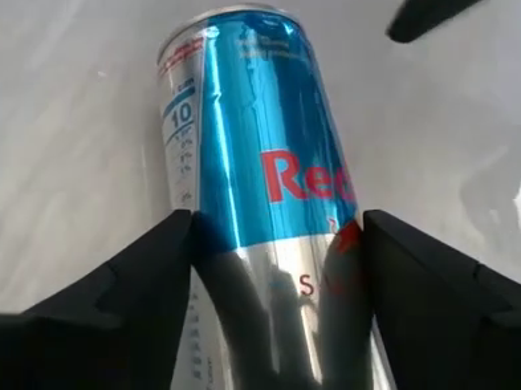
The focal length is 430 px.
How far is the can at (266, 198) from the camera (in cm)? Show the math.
Real span ≈ 4.9 cm
Edge pixels: (172, 205), (353, 192)
Span in the image = sqrt((353 - 172)^2 + (205 - 192)^2) = 181 px
Depth = focal length * real span / span in the image = 430 * 4.9 / 181 = 11.6 cm
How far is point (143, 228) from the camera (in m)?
0.145
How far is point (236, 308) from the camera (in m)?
0.099
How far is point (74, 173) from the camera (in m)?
0.144
